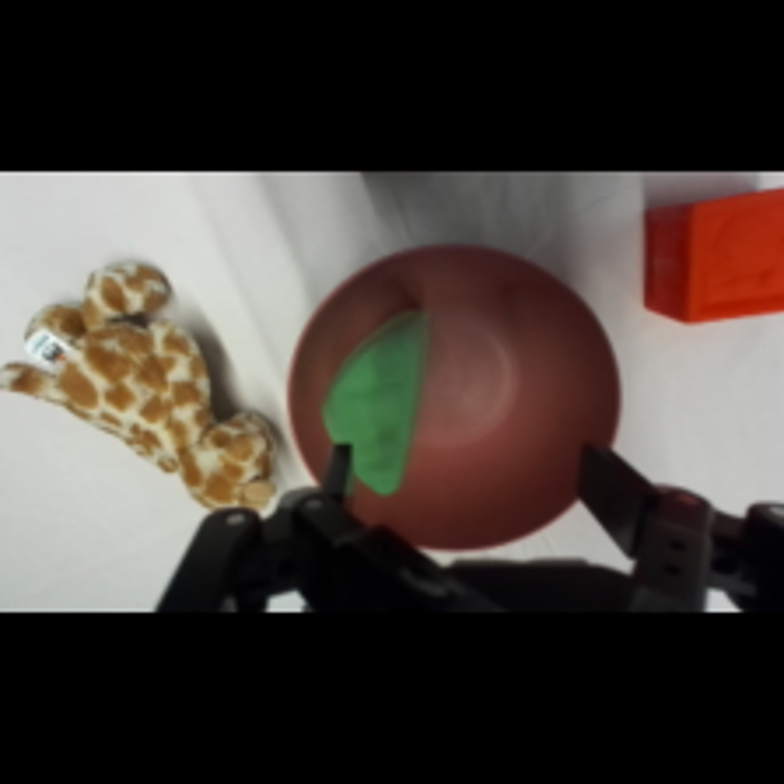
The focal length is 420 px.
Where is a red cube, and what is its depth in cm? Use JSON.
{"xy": [715, 260], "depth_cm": 19.6}
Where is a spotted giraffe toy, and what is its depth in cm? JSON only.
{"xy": [148, 390], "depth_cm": 26.2}
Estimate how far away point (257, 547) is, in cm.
10.0
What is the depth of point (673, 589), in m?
0.074
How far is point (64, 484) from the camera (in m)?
0.365
